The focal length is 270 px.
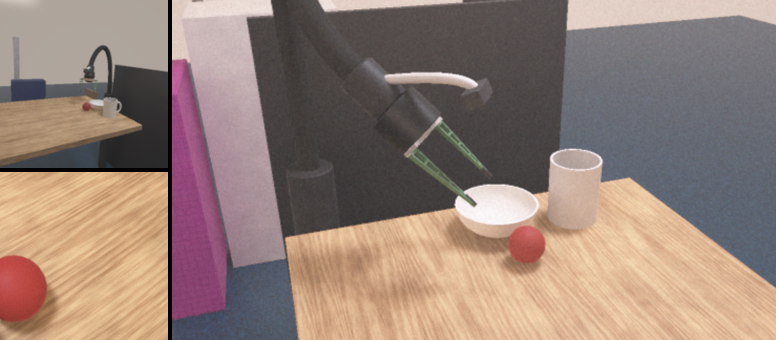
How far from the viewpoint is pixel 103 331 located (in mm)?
252

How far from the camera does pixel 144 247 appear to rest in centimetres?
29.8

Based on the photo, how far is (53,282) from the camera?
0.859ft

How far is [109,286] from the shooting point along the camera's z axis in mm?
271
